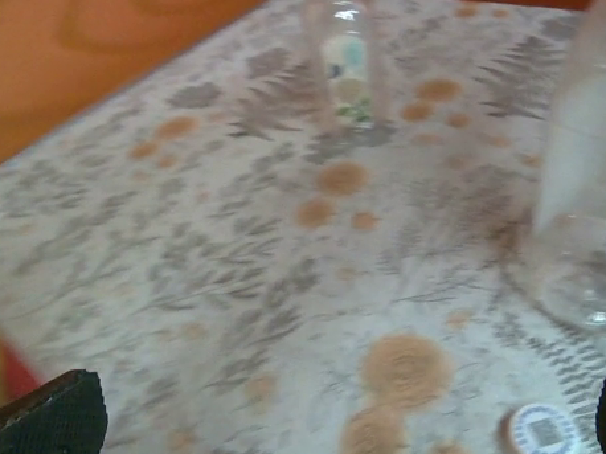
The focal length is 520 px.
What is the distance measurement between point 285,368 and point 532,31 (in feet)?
1.45

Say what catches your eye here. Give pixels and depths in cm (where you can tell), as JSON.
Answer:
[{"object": "clear green-labelled bottle", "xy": [340, 28]}, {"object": "white cap", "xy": [539, 433], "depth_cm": 22.1}]

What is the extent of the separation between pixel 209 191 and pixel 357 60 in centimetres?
15.5

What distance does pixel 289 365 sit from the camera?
11.32 inches

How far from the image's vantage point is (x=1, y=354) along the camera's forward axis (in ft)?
0.80

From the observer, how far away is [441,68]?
496 mm

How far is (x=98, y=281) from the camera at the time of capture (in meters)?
0.37

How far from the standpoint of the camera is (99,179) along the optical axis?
466mm

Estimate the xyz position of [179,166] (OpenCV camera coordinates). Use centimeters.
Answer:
(-10.7, -5.3, 45.7)

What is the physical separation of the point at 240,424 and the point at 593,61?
0.758 ft

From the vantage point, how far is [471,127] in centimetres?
41.5

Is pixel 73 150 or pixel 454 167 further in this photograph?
pixel 73 150

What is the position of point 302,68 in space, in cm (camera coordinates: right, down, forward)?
(0.0, -17.0, 55.2)

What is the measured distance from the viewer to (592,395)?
239 millimetres

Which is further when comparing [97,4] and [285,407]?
[97,4]

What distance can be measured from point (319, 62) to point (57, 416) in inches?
13.94

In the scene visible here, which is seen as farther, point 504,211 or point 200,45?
point 200,45

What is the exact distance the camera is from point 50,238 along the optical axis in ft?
1.36
